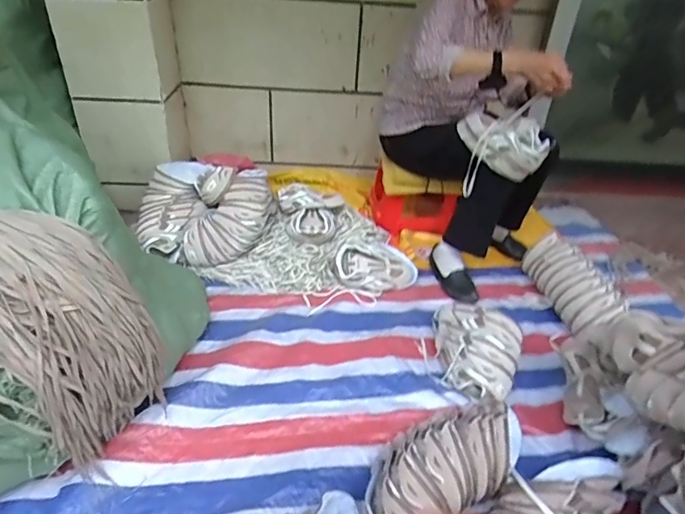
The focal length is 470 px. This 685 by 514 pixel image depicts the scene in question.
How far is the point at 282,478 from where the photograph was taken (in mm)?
952

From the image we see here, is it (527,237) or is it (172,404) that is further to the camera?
(527,237)

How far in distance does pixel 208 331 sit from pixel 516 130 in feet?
3.219

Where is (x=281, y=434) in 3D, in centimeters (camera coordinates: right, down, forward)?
(-13.8, 40.1, 105.6)

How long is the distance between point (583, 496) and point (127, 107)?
156.9cm

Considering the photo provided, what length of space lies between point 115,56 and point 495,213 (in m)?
1.225

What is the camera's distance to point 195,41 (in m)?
1.557

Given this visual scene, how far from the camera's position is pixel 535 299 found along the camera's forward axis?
1419mm

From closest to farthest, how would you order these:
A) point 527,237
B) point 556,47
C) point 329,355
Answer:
point 329,355
point 556,47
point 527,237

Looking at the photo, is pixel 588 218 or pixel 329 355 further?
pixel 588 218

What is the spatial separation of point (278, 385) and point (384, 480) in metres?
0.410

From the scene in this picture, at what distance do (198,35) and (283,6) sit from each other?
0.303 metres

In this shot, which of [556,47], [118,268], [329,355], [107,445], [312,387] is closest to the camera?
[118,268]

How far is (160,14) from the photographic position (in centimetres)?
149.5

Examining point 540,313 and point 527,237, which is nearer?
point 540,313

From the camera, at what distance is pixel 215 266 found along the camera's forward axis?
146.0 cm

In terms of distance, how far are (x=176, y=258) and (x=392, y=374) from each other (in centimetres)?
73.7

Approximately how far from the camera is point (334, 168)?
1.863 metres

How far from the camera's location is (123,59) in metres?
1.403

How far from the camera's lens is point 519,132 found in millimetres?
1199

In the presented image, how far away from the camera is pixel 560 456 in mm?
1016

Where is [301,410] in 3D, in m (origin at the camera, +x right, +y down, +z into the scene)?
(-0.096, 0.361, 1.097)

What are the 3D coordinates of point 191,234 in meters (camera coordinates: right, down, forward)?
(-0.458, -0.067, 1.419)
